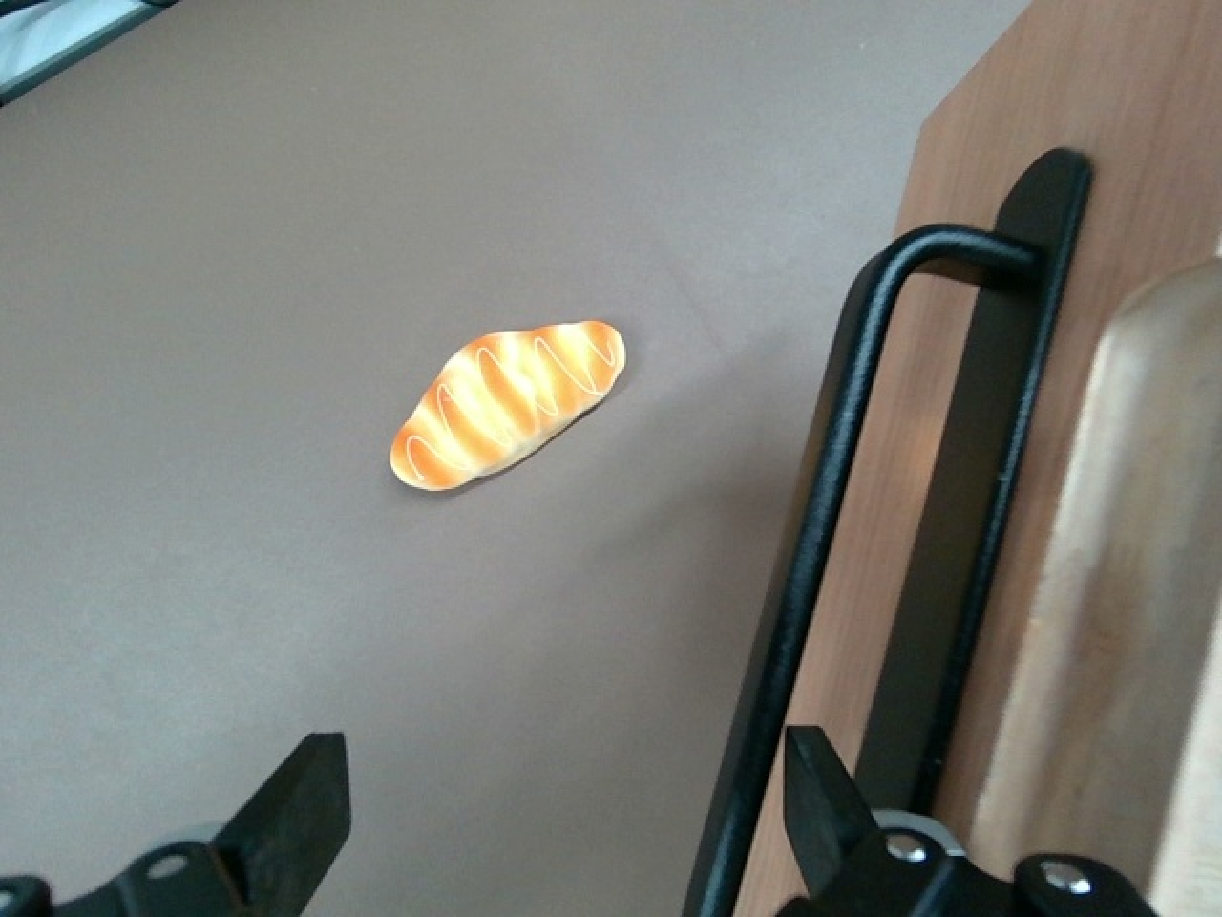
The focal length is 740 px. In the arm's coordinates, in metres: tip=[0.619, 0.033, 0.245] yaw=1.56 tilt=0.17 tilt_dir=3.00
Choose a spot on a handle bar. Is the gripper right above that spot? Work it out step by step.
Handle bar: pixel (823, 554)
Spot straight below the gripper: (582, 567)
Offset right in the picture ≈ 0.051 m
Offset up in the picture ≈ 0.036 m
Picture right, in the arm's axes = (cos(yaw), sin(yaw)) = (cos(1.56), sin(1.56)) = (0.011, 1.000)
Picture up, in the arm's axes = (-sin(yaw), cos(yaw)) = (-1.000, 0.011)
Move = offset right · picture right + offset up · picture up = 0.051 · (0.011, 1.000) + 0.036 · (-1.000, 0.011) = (-0.035, 0.051) m
New position = tip + move = (0.619, 0.033) + (-0.035, 0.051) = (0.584, 0.084) m
Length of the move = √((-0.035)² + 0.051²) = 0.062 m
Lined up (within 0.02 m)? 0.062 ≥ 0.02, so no
